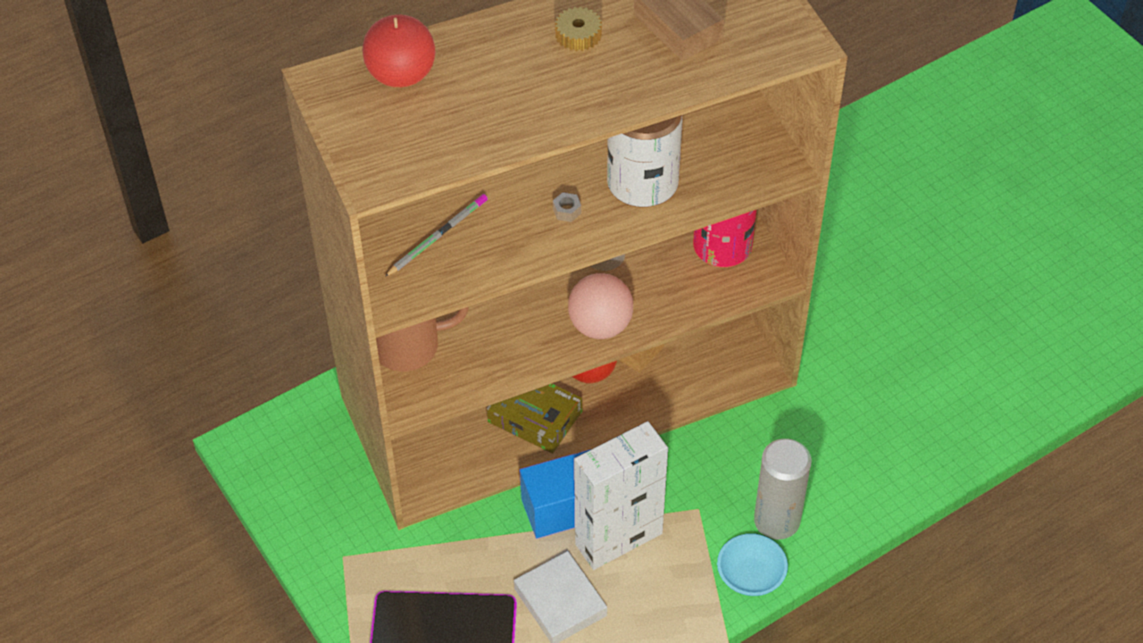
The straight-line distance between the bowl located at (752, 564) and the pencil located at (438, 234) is 0.53 m.
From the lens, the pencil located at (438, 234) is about 1.92 m away.
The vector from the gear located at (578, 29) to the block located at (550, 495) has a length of 0.55 m.
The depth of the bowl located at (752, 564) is 2.11 m.
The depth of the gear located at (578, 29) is 1.83 m.
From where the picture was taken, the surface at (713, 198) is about 1.96 m away.
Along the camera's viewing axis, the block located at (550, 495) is 2.10 m out.
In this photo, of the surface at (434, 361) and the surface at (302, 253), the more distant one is the surface at (302, 253).
